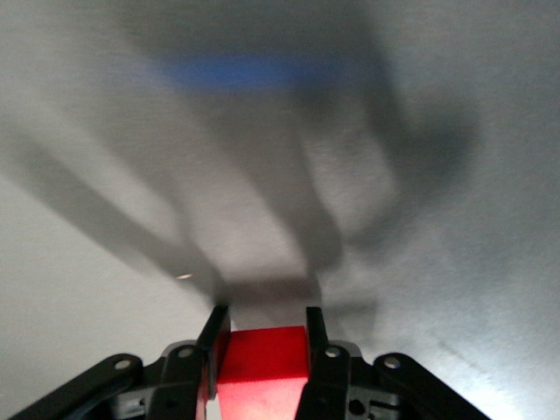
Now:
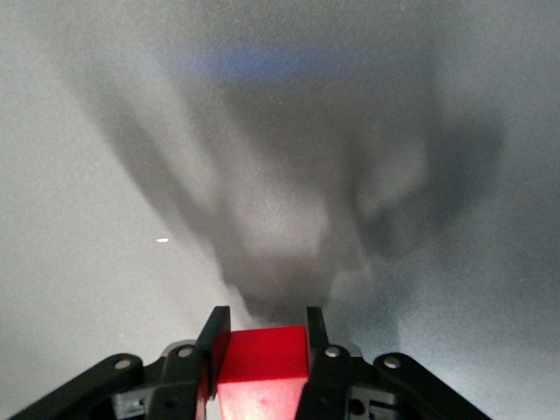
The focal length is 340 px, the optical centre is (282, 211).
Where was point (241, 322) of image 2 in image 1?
hidden
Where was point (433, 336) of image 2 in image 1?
[491, 315]
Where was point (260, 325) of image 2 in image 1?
hidden
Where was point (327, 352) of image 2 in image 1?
on the gripper
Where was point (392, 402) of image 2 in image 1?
on the gripper
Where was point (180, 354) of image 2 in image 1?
on the gripper
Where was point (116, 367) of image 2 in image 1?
on the gripper
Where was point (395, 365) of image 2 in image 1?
on the gripper
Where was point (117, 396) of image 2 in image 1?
on the gripper
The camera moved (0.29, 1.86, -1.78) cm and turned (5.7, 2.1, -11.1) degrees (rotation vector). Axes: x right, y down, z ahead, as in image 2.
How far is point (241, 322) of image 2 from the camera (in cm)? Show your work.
Same point in image 1: hidden, so can't triangulate
Depth by eye ≈ 18.1 cm
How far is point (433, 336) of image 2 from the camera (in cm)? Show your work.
Same point in image 1: (491, 315)
Lens distortion: small
With the camera's turn undone = (491, 315) rotated by (-5.7, -2.1, 11.1) degrees = (455, 389)
Parallax in y = 389 − 336 = 53 px
Pixels from centre = 389 − 211 = 178 px
Depth = (focal length × move down − pixels from centre × move ahead) / parallax = (340 × 1.86 − 178 × (-1.78)) / 53 = (632.4 − (-316.84)) / 53 = 949.24 / 53 = 17.9 cm
